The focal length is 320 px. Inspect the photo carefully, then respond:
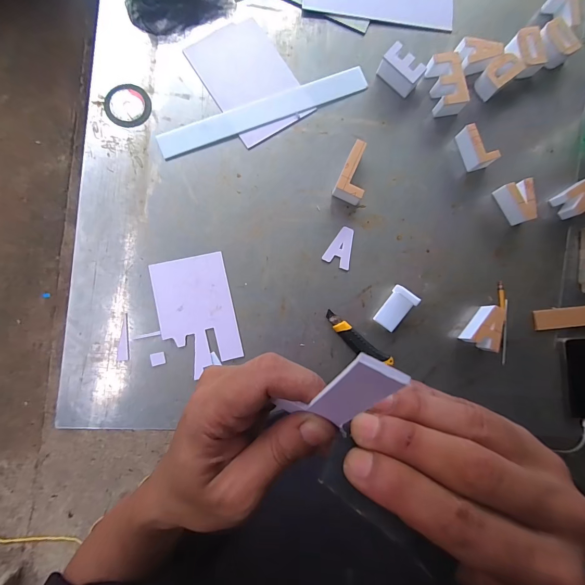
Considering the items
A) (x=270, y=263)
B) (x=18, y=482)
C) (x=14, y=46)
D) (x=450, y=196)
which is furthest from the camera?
(x=14, y=46)

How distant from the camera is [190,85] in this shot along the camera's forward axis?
654 millimetres

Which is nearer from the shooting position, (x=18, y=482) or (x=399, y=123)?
(x=399, y=123)

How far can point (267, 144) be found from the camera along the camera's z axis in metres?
0.66

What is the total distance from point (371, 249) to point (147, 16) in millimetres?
664

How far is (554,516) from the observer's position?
122 millimetres

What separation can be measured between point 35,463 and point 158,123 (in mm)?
1434

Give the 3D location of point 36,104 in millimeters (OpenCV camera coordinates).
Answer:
(-1096, -804, 1354)

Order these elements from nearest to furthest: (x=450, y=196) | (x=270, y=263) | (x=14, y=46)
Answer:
(x=270, y=263), (x=450, y=196), (x=14, y=46)

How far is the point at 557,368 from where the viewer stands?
0.67 meters

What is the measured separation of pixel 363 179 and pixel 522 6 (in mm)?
603

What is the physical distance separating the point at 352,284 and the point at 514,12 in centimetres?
77.1

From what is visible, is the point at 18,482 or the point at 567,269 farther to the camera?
the point at 18,482

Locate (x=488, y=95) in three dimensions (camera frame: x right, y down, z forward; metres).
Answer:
(0.432, -0.433, 0.696)

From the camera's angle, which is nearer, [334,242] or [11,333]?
[334,242]

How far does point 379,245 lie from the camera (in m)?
0.66

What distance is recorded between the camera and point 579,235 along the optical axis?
0.70 meters

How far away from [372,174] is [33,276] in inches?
55.99

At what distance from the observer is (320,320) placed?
631mm

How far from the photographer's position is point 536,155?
0.72 meters

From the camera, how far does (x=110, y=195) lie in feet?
2.02

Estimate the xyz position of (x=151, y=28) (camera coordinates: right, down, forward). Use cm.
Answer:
(-29.2, -54.7, 65.8)

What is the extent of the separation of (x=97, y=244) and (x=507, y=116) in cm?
92.2
